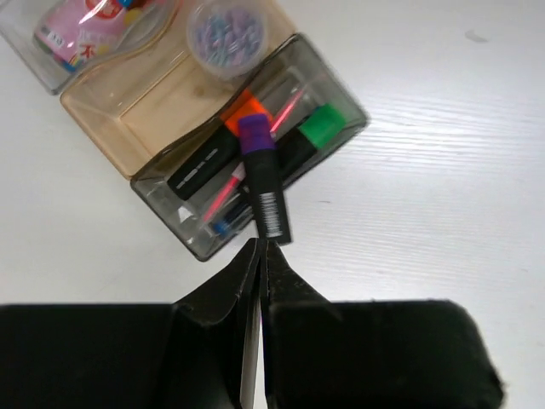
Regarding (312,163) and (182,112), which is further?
(182,112)

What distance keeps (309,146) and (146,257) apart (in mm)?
181

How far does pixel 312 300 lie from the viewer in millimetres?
79

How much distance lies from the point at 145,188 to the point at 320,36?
19.5cm

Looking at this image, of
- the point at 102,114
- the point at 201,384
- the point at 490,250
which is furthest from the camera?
the point at 490,250

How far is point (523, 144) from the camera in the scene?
0.289 m

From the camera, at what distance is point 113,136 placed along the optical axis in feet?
0.864

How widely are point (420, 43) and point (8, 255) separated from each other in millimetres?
423

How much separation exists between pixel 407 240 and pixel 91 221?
0.956 feet

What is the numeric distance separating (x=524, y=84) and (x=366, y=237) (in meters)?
0.188

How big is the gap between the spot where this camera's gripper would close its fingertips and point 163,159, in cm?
13.4

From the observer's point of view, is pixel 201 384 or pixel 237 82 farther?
pixel 237 82

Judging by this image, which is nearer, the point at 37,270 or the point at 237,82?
the point at 237,82

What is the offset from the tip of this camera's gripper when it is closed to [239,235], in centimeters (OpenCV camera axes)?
(-2.6, 0.8, 15.5)

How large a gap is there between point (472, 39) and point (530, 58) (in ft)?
0.172

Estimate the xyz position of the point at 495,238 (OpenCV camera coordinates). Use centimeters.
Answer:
(19.9, 2.6, 29.8)

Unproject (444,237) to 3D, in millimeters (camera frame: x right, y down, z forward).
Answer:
(153, 25, 299)

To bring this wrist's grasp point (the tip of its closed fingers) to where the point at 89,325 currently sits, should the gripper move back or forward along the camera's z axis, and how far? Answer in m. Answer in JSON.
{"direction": "back", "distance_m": 0.117}

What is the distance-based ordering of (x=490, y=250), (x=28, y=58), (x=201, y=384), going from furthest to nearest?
(x=490, y=250)
(x=28, y=58)
(x=201, y=384)

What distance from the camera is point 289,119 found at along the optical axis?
0.292 m

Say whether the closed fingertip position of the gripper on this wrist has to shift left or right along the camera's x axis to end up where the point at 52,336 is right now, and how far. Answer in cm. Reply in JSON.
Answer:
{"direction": "left", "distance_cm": 1.6}

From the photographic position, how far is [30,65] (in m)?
0.237

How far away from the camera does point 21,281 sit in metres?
0.316

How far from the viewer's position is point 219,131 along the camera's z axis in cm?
27.9

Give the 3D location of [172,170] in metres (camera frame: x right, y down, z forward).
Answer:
(-0.090, -0.034, 0.294)

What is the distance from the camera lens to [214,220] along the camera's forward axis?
296mm

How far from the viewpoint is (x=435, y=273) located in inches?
11.92
